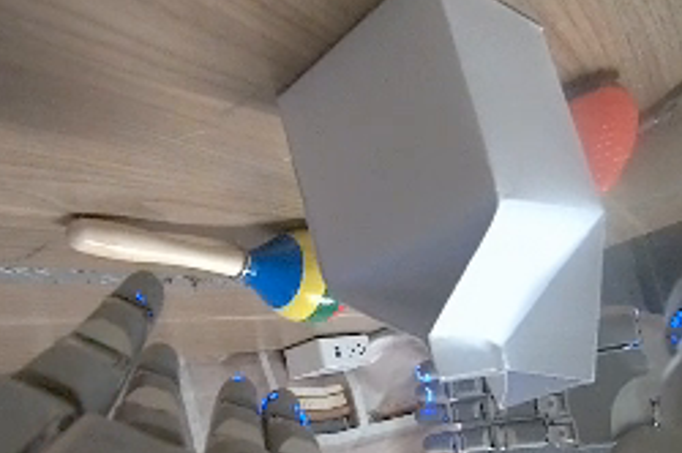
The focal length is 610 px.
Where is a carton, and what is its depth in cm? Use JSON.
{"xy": [440, 154], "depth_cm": 18.5}
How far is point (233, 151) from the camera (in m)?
0.274
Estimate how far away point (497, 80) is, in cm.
19.5
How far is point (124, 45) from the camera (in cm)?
18.9
